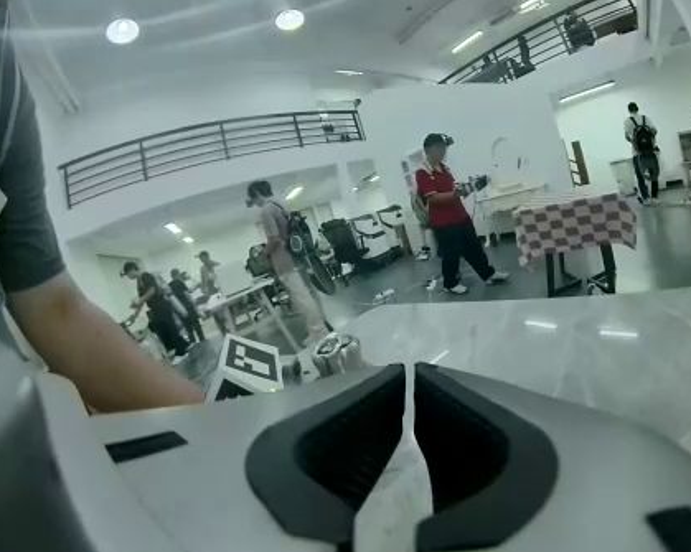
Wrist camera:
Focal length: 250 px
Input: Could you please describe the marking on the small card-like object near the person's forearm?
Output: It has a black-and-white square marker pattern on it.
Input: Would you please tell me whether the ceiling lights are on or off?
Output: They are on
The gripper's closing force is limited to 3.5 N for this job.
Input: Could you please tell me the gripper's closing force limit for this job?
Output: 3.5 N
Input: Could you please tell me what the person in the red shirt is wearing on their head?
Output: A dark cap
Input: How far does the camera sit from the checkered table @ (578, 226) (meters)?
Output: 1.08
